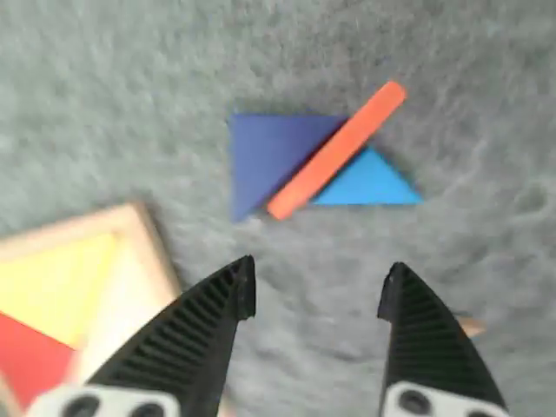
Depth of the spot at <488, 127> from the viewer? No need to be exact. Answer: 161 mm
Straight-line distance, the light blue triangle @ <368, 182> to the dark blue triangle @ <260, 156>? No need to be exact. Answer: 48 mm
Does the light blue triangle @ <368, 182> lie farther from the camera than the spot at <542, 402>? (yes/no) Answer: no
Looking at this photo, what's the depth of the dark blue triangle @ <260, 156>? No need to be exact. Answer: 171 mm
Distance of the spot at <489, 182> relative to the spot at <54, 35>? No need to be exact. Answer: 200 mm
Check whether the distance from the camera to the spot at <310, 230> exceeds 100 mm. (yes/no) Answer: yes
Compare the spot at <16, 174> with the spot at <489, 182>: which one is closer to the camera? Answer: the spot at <489, 182>
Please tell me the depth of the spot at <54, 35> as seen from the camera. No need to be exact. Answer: 176 mm
